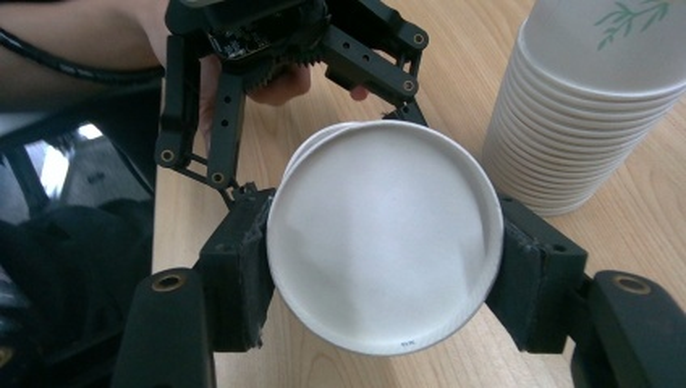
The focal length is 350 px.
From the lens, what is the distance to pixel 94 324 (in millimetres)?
262

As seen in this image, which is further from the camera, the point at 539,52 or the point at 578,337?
the point at 539,52

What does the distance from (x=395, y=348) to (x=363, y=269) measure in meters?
0.019

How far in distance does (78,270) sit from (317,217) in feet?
1.017

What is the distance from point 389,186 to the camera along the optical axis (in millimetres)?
79

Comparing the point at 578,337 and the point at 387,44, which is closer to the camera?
the point at 578,337

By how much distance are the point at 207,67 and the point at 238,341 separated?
0.139m

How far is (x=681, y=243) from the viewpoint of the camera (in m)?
0.200

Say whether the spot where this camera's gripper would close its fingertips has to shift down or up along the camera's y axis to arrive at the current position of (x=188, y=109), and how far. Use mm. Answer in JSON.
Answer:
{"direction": "up", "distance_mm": 44}

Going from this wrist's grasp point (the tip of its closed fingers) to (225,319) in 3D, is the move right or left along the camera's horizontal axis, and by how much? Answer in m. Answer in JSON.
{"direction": "left", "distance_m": 0.033}

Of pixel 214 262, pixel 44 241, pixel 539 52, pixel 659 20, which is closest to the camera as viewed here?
pixel 214 262

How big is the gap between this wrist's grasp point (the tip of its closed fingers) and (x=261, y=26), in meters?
0.092

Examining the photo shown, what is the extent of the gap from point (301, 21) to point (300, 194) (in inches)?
3.84

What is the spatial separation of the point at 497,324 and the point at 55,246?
0.362 metres

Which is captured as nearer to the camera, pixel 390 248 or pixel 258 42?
pixel 390 248

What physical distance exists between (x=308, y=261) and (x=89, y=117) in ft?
1.370

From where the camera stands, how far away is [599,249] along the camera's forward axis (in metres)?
0.204

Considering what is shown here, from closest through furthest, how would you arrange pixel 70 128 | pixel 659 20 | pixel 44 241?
pixel 659 20, pixel 44 241, pixel 70 128

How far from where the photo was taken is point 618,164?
0.605 ft

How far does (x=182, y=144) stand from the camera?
0.513 ft

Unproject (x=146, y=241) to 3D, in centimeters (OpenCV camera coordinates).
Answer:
(-17.0, 4.2, 30.4)

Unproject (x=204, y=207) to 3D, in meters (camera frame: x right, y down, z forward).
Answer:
(-0.102, 0.011, 0.261)

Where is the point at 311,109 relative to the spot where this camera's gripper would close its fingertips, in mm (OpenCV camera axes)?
(-35, -79, 189)

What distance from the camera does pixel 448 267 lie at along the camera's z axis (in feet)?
0.265

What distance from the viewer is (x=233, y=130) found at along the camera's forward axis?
153mm

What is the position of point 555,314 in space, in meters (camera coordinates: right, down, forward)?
(0.044, 0.025, 0.073)

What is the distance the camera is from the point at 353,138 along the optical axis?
3.01 inches
